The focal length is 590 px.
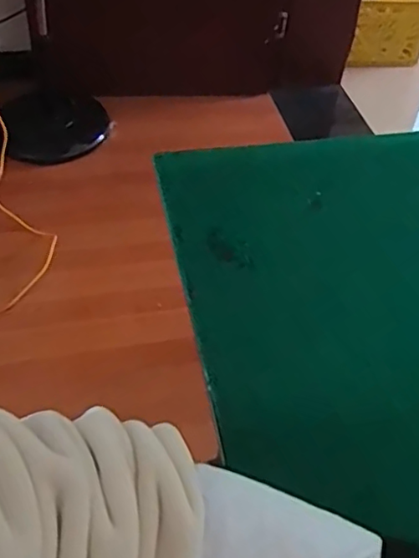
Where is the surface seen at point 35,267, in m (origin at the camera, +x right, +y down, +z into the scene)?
(-0.419, -0.039, 1.443)

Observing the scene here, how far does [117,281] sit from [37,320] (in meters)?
0.202

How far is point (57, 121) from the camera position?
1.719 metres

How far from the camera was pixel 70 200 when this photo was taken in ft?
5.252

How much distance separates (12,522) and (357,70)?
2.068 metres

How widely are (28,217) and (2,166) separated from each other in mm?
166

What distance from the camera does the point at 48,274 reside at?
1.442m

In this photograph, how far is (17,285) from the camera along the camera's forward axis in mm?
1414

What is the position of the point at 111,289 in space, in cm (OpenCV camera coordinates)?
(-23.5, 1.2, 144.3)

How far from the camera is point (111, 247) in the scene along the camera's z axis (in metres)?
1.523

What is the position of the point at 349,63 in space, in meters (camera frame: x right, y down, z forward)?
(0.501, -0.779, 2.018)

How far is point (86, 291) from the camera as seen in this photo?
4.711ft

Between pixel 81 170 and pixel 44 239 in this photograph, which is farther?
pixel 81 170

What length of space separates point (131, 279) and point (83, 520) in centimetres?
116.1

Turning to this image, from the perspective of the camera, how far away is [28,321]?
138.1 cm

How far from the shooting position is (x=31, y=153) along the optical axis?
65.22 inches

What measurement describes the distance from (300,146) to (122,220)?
997 mm

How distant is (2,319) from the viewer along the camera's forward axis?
1.363m

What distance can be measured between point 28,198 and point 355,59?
1.235 m
